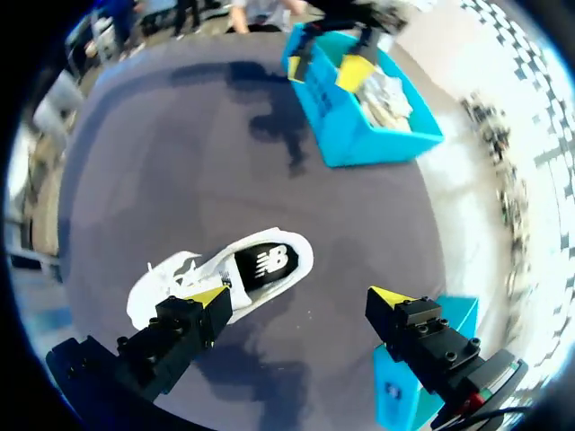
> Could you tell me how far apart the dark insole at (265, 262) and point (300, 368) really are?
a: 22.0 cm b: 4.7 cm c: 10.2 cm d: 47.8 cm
a
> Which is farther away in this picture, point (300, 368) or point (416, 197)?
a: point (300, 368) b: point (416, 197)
b
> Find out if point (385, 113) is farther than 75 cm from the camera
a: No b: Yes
a
